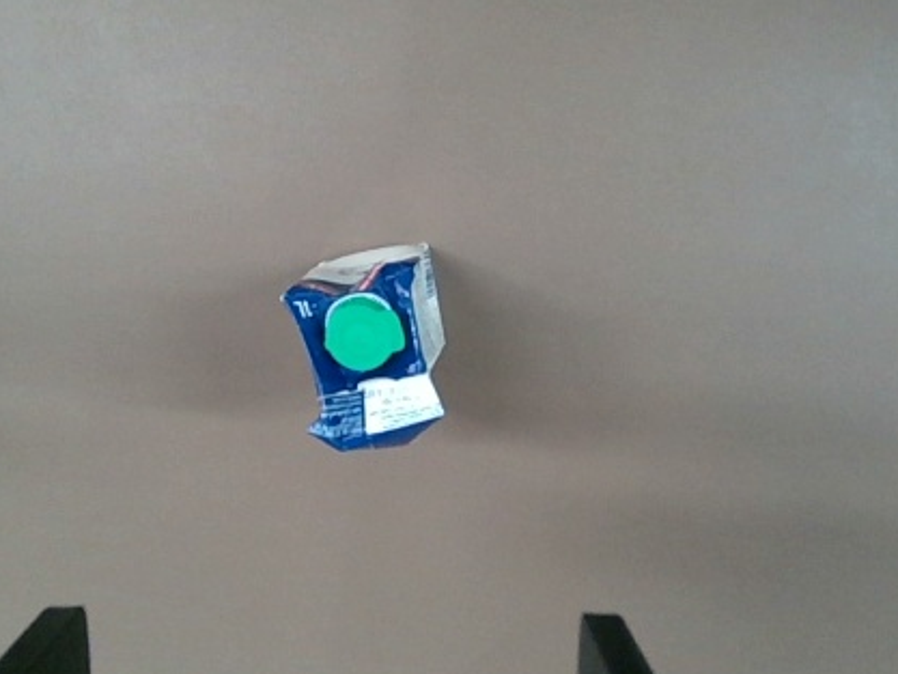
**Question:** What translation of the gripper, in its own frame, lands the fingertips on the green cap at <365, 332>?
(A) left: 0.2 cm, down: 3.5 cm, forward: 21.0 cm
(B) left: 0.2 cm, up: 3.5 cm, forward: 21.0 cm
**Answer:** B

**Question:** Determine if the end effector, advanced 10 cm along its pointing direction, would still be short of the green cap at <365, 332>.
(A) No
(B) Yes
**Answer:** B

